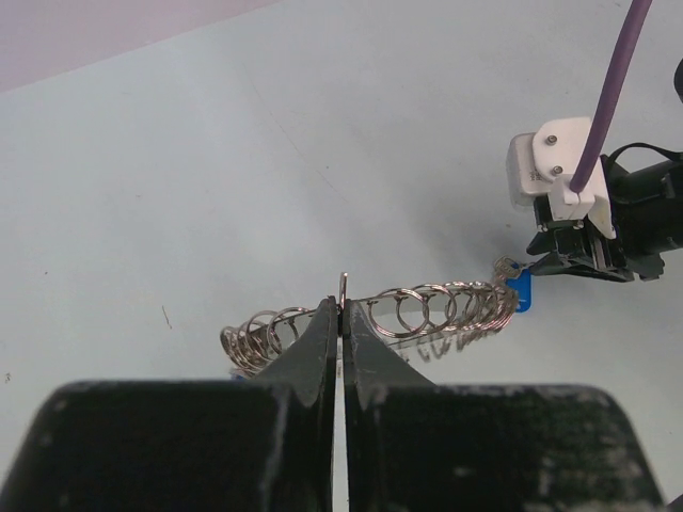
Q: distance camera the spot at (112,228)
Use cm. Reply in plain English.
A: The spot at (112,228) sits about 42.3 cm away.
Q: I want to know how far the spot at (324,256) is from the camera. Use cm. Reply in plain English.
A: Its depth is about 40.4 cm.
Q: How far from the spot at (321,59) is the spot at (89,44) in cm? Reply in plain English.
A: They're about 29.3 cm apart.
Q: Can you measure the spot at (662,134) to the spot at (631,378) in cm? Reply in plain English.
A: Best guess: 29.0 cm.
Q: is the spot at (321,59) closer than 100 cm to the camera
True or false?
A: True
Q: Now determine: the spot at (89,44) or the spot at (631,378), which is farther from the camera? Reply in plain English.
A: The spot at (89,44) is further.
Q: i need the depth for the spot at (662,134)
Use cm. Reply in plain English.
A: The depth is 46.2 cm.
